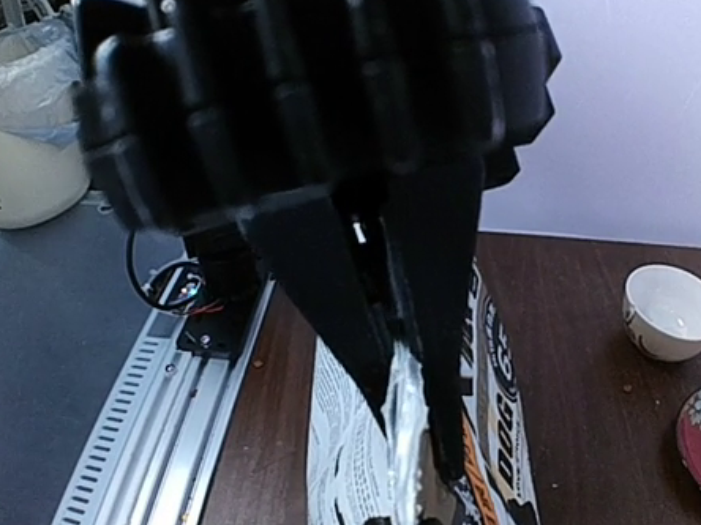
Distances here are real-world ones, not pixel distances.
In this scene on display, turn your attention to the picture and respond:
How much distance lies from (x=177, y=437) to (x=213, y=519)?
90 mm

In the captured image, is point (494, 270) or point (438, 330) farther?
point (494, 270)

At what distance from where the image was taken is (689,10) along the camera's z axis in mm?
519

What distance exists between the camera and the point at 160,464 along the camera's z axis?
0.428 metres

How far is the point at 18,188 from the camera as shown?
2.166 feet

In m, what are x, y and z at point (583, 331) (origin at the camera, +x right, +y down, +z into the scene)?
(0.252, 0.077, 0.542)

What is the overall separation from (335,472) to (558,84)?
1.845 feet

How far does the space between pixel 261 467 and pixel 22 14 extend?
125.1 cm

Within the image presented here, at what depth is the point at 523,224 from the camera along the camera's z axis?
0.732m

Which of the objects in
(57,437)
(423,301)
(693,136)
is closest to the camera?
(423,301)

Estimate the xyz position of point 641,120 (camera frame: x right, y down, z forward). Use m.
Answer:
(0.383, -0.189, 0.618)

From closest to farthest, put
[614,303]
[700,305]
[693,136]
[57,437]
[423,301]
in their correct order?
[423,301] → [57,437] → [700,305] → [614,303] → [693,136]

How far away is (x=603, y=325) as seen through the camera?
21.59 inches

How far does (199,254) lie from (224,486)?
24.8 centimetres

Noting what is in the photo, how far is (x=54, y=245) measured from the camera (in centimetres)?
68.1

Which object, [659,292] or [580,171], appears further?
[580,171]

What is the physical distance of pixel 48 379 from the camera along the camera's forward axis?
0.498 m

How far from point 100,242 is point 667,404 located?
2.351ft

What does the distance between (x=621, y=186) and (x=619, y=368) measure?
299 millimetres

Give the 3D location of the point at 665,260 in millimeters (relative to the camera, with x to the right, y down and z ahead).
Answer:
(423, -1, 636)

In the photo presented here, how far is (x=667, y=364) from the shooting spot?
496 millimetres

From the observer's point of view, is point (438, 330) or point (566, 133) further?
point (566, 133)

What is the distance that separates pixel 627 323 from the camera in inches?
19.73
